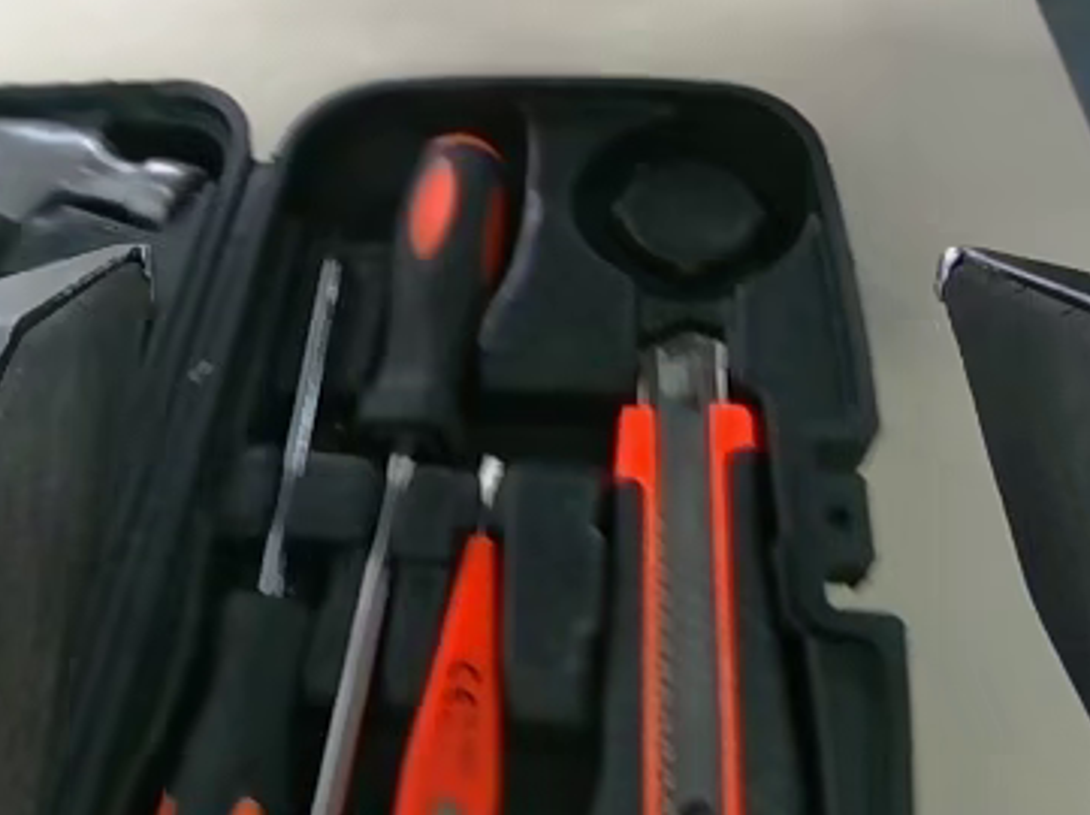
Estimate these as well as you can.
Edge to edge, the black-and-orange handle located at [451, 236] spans 2.3 cm.
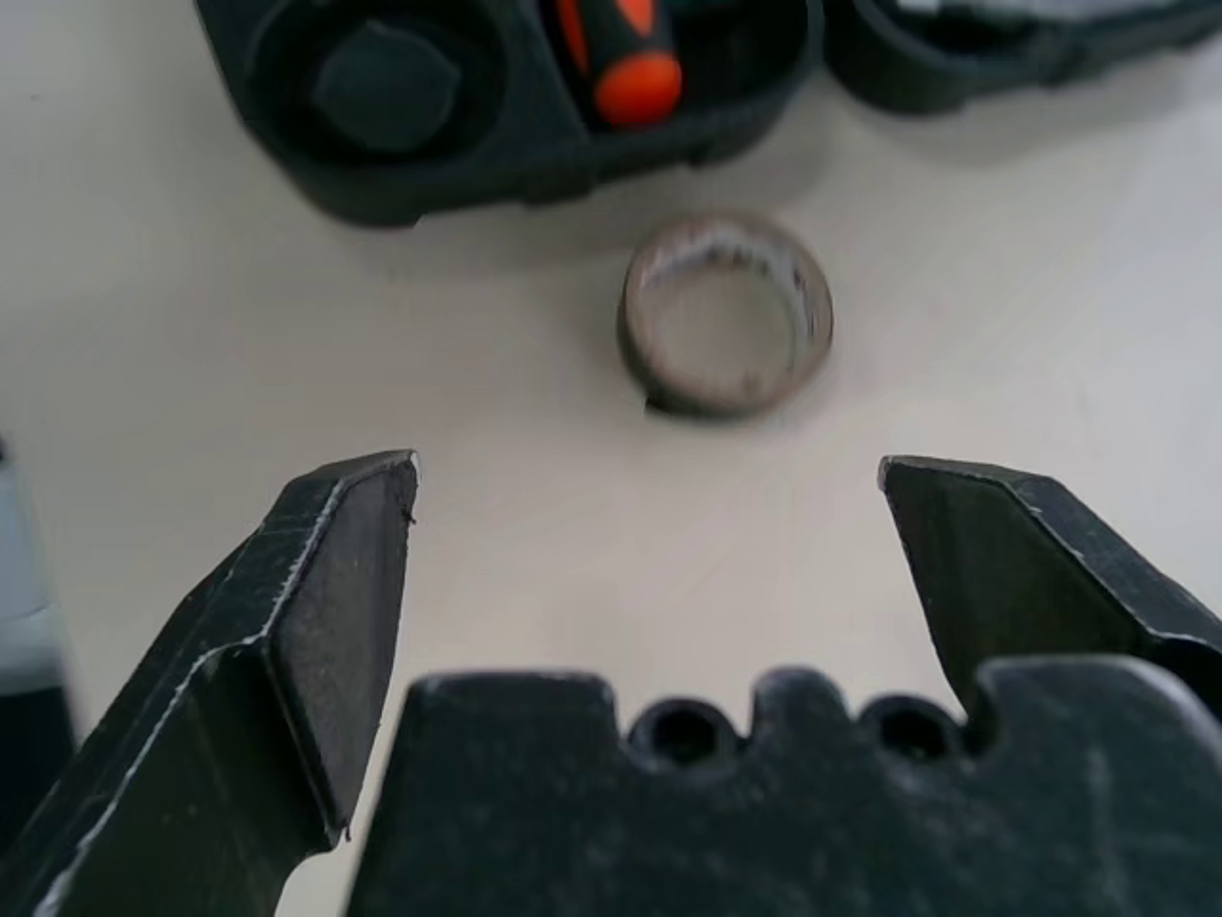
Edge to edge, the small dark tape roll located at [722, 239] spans 5.4 cm.
